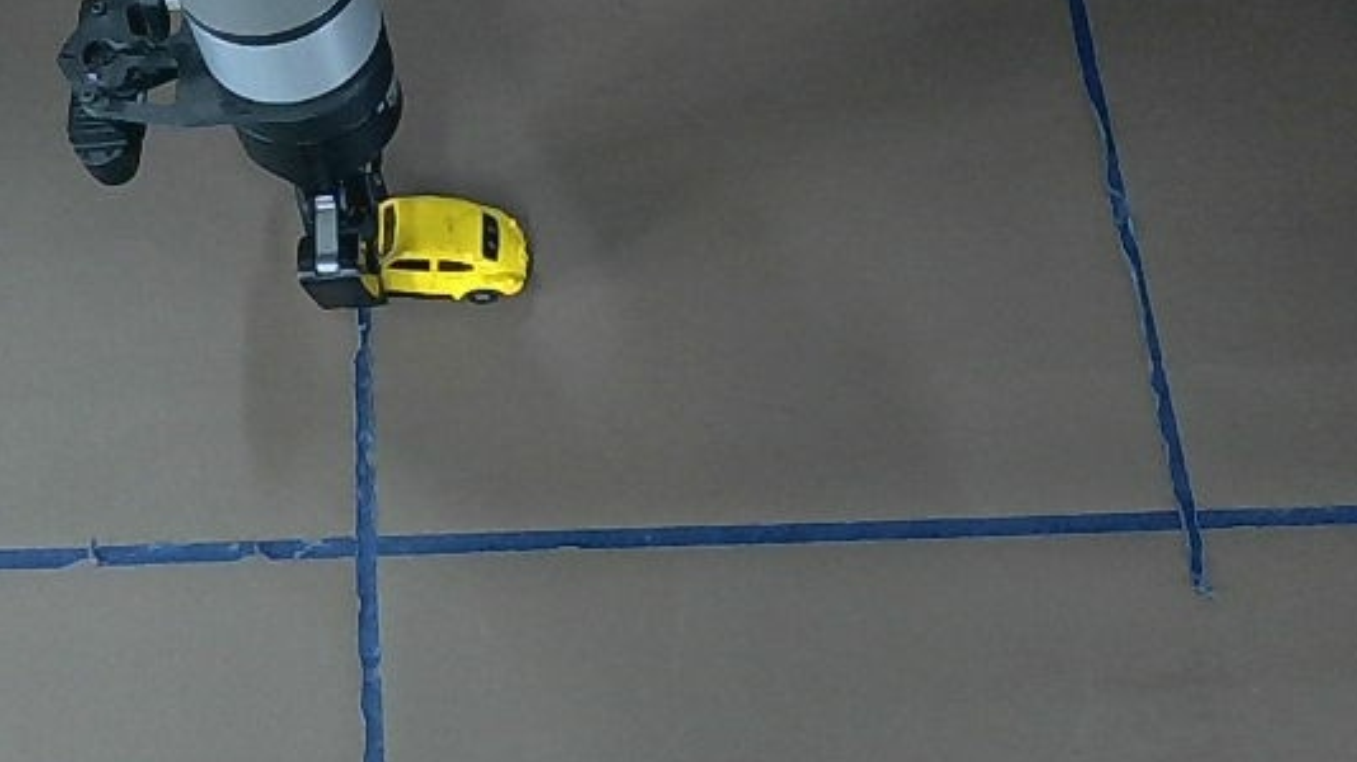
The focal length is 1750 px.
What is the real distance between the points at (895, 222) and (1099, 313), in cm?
11.2
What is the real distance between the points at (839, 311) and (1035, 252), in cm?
11.2
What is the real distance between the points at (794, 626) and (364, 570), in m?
0.204
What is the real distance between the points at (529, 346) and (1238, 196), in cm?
39.1
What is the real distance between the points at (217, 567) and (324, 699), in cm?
8.1
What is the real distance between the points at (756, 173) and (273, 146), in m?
0.298
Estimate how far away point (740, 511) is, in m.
0.849
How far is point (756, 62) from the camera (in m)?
0.958
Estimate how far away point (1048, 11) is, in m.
0.976
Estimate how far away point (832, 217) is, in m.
0.918
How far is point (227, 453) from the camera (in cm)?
85.1
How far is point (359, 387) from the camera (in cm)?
86.5
